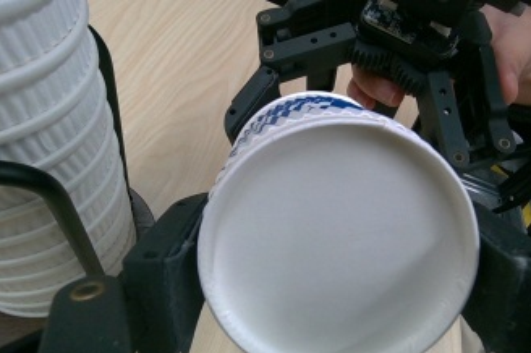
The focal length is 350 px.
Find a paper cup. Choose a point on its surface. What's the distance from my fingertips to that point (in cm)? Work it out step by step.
Where the fingertips would meet: pixel (320, 217), depth ≈ 11.4 cm
Paper cup: pixel (339, 255), depth ≈ 8.0 cm
Forward = object depth - fingertip depth = 8.0 - 11.4 = -3.4 cm
Right of the fingertips ≈ 0.1 cm
Down from the fingertips ≈ 0.6 cm
Straight-line distance = sqrt(forward^2 + right^2 + down^2) = sqrt((-3.4)^2 + 0.1^2 + 0.6^2) = 3.5 cm
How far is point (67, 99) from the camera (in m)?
0.097
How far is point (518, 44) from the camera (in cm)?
19.4
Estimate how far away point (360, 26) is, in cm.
17.3
